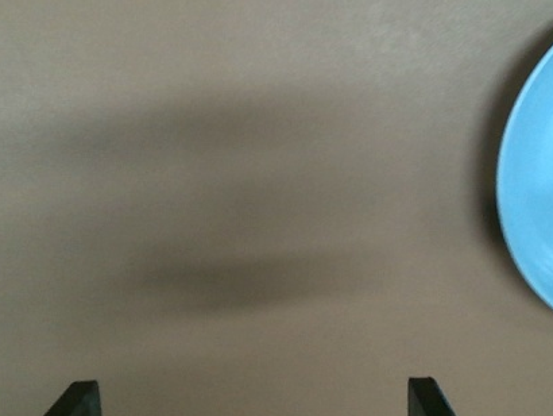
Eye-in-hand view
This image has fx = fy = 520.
**Along the viewing direction, how far away is the spot at pixel [478, 99]?
A: 28.1 cm B: 50.1 cm C: 15.7 cm D: 8.8 cm**
A

**is the spot at pixel [86, 282] more distant from the lens than the spot at pixel [491, 72]
A: No B: Yes**
B

**In this picture, how far from the camera is the spot at pixel [448, 188]?
A: 29.4 cm B: 48.6 cm C: 80.1 cm**
A

